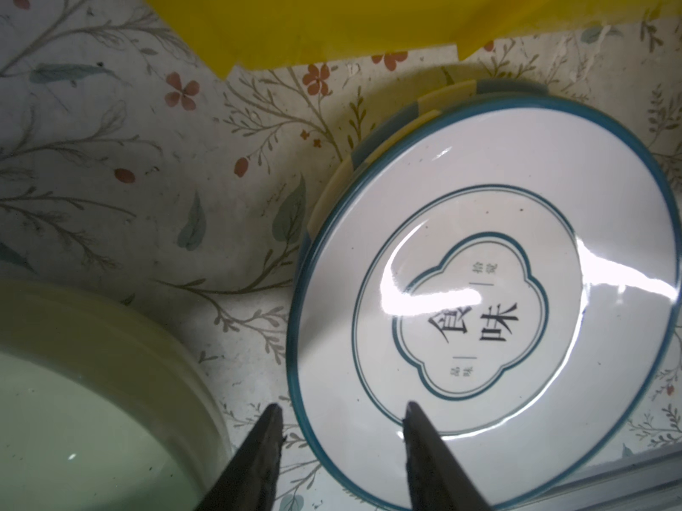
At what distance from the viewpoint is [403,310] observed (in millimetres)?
142

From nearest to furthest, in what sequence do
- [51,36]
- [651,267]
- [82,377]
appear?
[82,377]
[51,36]
[651,267]

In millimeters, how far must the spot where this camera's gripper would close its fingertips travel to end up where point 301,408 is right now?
38

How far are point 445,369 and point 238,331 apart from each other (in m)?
0.11

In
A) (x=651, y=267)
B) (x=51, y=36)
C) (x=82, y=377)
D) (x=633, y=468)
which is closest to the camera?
(x=82, y=377)

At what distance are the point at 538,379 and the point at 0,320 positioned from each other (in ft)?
0.74

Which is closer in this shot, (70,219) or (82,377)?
(82,377)

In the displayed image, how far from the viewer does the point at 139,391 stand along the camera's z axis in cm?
8.2

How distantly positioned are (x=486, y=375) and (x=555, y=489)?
0.473 feet

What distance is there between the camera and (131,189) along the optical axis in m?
0.13

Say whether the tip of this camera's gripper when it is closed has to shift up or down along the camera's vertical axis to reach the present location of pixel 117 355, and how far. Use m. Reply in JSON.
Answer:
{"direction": "up", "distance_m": 0.023}

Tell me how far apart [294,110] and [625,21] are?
0.566 feet

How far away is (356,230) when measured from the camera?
11.8 cm

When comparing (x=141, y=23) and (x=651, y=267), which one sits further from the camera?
(x=651, y=267)

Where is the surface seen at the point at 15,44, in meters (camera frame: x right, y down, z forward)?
(-0.125, -0.075, 0.110)

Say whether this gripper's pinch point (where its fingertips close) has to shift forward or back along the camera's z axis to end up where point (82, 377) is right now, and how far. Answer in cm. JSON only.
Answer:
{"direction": "back", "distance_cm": 2.1}

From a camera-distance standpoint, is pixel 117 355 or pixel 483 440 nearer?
pixel 117 355

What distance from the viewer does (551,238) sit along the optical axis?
0.14 metres

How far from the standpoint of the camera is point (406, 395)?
0.506 feet

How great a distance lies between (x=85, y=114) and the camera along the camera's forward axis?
4.65 inches

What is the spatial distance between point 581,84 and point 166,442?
0.750 ft

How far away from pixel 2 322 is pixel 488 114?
0.536 ft

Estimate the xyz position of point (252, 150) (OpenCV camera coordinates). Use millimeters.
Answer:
(-40, -45, 131)

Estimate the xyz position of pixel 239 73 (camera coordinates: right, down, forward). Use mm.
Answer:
(-44, -73, 124)

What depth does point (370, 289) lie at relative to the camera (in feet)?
0.45

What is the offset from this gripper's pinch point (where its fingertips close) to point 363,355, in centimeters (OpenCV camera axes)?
(1.2, -0.4, 4.9)

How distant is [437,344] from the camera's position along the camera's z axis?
0.15 m
